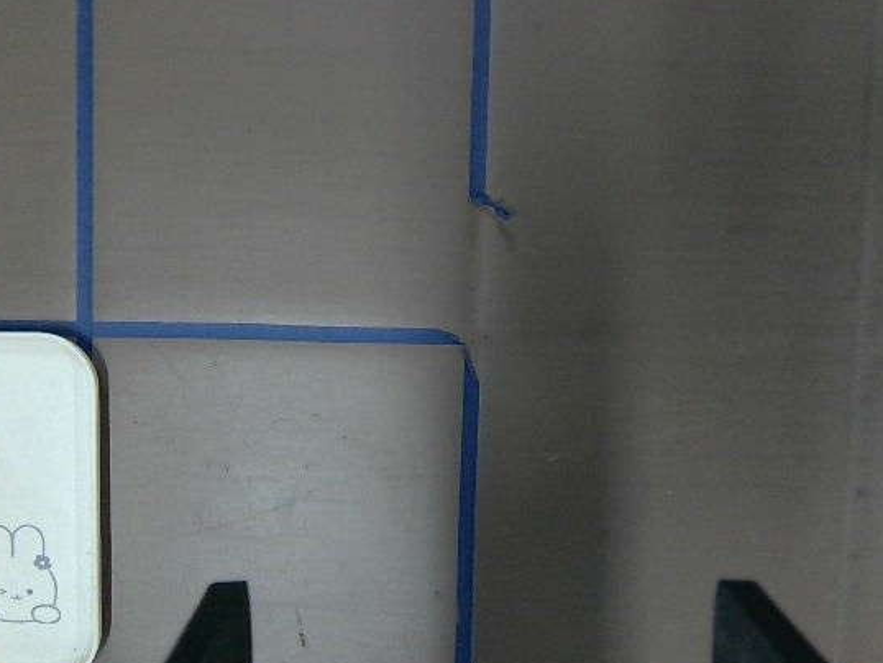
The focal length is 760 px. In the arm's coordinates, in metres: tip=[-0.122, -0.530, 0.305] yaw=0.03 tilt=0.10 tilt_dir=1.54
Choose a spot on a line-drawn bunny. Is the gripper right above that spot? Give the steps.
Line-drawn bunny: pixel (17, 589)
Going straight down, the gripper lands at: (452, 410)
Offset right in the picture ≈ -0.276 m
Offset up in the picture ≈ -0.110 m
Picture right, in the arm's axes = (cos(yaw), sin(yaw)) = (cos(0.03), sin(0.03)) = (1.000, 0.030)
Picture up, in the arm's axes = (-sin(yaw), cos(yaw)) = (-0.030, 1.000)
Move = offset right · picture right + offset up · picture up = -0.276 · (1.000, 0.030) + (-0.110) · (-0.030, 1.000) = (-0.273, -0.118) m
Goal = tip + move = (-0.122, -0.530) + (-0.273, -0.118) = (-0.395, -0.648) m
Distance to move = √((-0.273)² + (-0.118)²) = 0.297 m
Lined up (within 0.02 m)? 0.297 ≥ 0.02, so no
